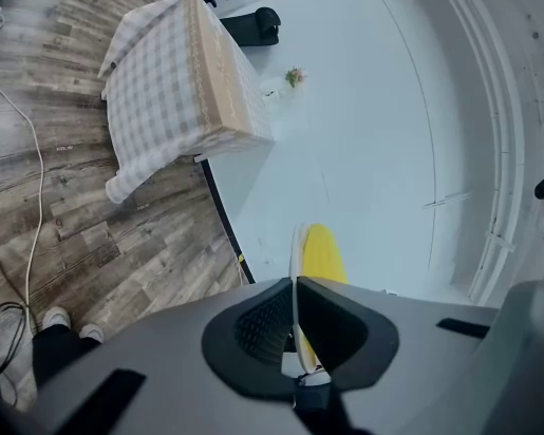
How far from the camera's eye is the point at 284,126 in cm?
118.6

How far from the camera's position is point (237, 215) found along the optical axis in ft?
4.919

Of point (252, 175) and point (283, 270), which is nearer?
point (252, 175)

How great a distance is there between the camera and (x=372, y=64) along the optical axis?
2.822 feet

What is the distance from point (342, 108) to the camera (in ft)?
3.483

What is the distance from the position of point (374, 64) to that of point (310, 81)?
634 mm

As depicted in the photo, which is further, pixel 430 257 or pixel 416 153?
pixel 430 257

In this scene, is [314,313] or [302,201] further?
[302,201]

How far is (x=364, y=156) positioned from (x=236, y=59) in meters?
1.187

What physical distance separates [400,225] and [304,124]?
1.355 meters

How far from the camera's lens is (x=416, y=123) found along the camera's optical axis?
0.953 m

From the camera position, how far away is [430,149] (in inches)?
39.47

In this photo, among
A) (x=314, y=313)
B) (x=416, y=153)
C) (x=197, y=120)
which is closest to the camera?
(x=314, y=313)

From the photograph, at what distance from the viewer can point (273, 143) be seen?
124.2 centimetres

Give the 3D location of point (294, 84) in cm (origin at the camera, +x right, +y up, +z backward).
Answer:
(14.6, 100.4, -96.9)

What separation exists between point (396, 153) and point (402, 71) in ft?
2.688

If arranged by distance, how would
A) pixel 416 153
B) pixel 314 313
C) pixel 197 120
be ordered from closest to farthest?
pixel 314 313, pixel 197 120, pixel 416 153

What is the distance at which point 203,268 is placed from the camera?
120.5 centimetres

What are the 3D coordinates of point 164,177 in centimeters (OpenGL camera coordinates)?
(-74.2, 25.5, -98.2)

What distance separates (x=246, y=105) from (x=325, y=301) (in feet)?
2.774

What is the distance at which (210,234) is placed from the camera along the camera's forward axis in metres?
1.368

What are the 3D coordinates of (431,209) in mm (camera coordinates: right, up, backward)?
(1645, 43, -1194)

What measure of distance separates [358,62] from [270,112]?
0.924 m
